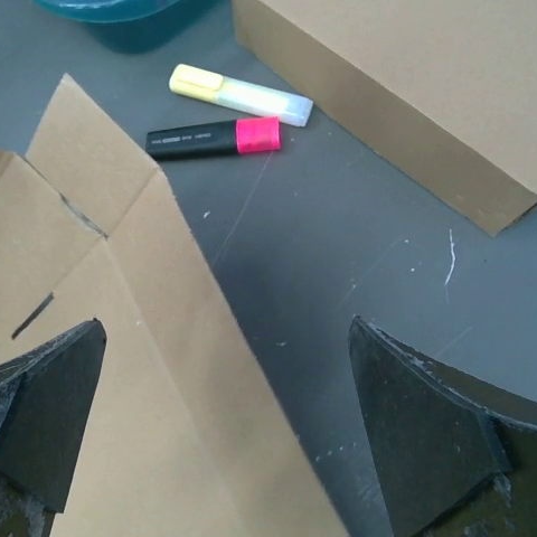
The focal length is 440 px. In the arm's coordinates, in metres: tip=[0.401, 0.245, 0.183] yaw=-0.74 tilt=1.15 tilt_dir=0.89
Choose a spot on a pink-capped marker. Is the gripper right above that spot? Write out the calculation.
Pink-capped marker: at (238, 137)
Where the gripper would land: (237, 345)
Gap right in the image ≈ -0.011 m
Gap up in the image ≈ 0.168 m
Image right, in the arm's axes = (cos(yaw), sin(yaw)) = (cos(-0.74), sin(-0.74)) = (0.738, -0.674)
Image up, in the arm's axes = (-sin(yaw), cos(yaw)) = (0.674, 0.738)
Move = gap right × image right + gap up × image up = -0.011 × (0.738, -0.674) + 0.168 × (0.674, 0.738) = (0.105, 0.131) m
New position = tip + move = (0.401, 0.245) + (0.105, 0.131) = (0.506, 0.376) m
Distance to move = √(0.105² + 0.131²) = 0.168 m
Lined up (within 0.02 m)? 0.168 ≥ 0.02, so no
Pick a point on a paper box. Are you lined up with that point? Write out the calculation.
Paper box: at (7, 248)
Where the gripper would land: (237, 345)
Gap right in the image ≈ -0.140 m
Gap up in the image ≈ 0.061 m
Image right, in the arm's axes = (cos(yaw), sin(yaw)) = (cos(-0.74), sin(-0.74)) = (0.738, -0.674)
Image up, in the arm's axes = (-sin(yaw), cos(yaw)) = (0.674, 0.738)
Move = gap right × image right + gap up × image up = -0.140 × (0.738, -0.674) + 0.061 × (0.674, 0.738) = (-0.062, 0.139) m
New position = tip + move = (0.401, 0.245) + (-0.062, 0.139) = (0.339, 0.384) m
Distance to move = √((-0.062)² + 0.139²) = 0.152 m
Lined up (within 0.02 m)? 0.152 ≥ 0.02, so no
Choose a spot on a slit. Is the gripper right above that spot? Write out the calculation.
Slit: at (37, 312)
Where the gripper would land: (237, 345)
Gap right in the image ≈ -0.135 m
Gap up in the image ≈ 0.029 m
Image right, in the arm's axes = (cos(yaw), sin(yaw)) = (cos(-0.74), sin(-0.74)) = (0.738, -0.674)
Image up, in the arm's axes = (-sin(yaw), cos(yaw)) = (0.674, 0.738)
Move = gap right × image right + gap up × image up = -0.135 × (0.738, -0.674) + 0.029 × (0.674, 0.738) = (-0.080, 0.112) m
New position = tip + move = (0.401, 0.245) + (-0.080, 0.112) = (0.321, 0.357) m
Distance to move = √((-0.080)² + 0.112²) = 0.138 m
Lined up (within 0.02 m)? 0.138 ≥ 0.02, so no
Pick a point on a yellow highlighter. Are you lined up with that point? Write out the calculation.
Yellow highlighter: at (208, 86)
Where the gripper would land: (237, 345)
Gap right in the image ≈ -0.035 m
Gap up in the image ≈ 0.213 m
Image right, in the arm's axes = (cos(yaw), sin(yaw)) = (cos(-0.74), sin(-0.74)) = (0.738, -0.674)
Image up, in the arm's axes = (-sin(yaw), cos(yaw)) = (0.674, 0.738)
Move = gap right × image right + gap up × image up = -0.035 × (0.738, -0.674) + 0.213 × (0.674, 0.738) = (0.118, 0.181) m
New position = tip + move = (0.401, 0.245) + (0.118, 0.181) = (0.519, 0.426) m
Distance to move = √(0.118² + 0.181²) = 0.216 m
Lined up (within 0.02 m)? 0.216 ≥ 0.02, so no
